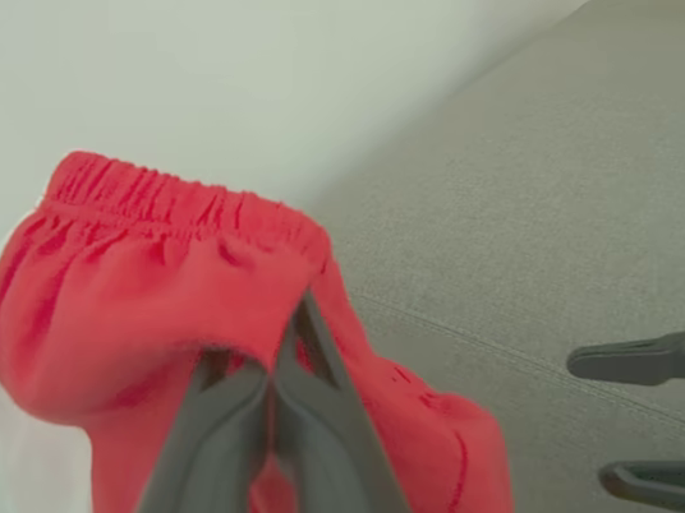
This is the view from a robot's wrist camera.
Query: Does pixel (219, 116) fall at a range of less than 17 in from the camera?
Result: No
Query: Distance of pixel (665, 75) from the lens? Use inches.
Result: Approx. 30.5 in
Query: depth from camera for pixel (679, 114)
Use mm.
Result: Approx. 690 mm
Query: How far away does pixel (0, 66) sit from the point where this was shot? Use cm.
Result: Approx. 44.7 cm
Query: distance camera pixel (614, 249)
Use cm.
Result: Approx. 51.8 cm
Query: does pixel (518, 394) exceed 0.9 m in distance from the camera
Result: No
